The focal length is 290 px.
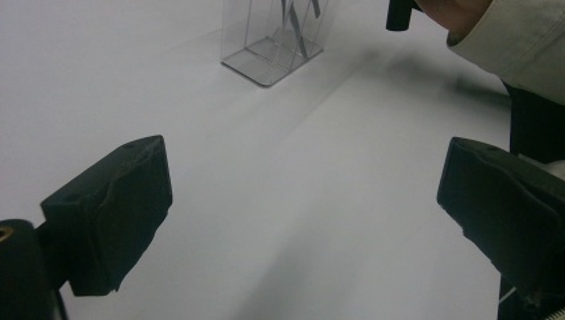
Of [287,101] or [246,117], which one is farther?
[287,101]

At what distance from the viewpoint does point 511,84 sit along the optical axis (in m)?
0.340

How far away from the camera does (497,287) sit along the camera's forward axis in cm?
19.0

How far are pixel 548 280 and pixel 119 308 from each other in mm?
159

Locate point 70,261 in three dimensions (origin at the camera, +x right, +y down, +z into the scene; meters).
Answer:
(-0.043, 0.020, 0.058)

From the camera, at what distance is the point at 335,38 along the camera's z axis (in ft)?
1.256

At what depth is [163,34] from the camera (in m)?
0.299

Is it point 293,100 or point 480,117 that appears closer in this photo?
point 293,100

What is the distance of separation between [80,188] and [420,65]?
1.373 ft

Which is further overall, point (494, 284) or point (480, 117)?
point (480, 117)

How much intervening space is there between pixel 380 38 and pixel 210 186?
0.348 m

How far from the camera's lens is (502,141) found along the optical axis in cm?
30.8

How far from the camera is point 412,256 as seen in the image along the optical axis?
191 mm

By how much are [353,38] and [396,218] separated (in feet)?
0.915

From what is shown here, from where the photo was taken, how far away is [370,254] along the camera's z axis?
185 mm

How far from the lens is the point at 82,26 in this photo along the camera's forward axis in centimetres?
27.9

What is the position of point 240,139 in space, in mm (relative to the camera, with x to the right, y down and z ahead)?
(-33, -16, 227)
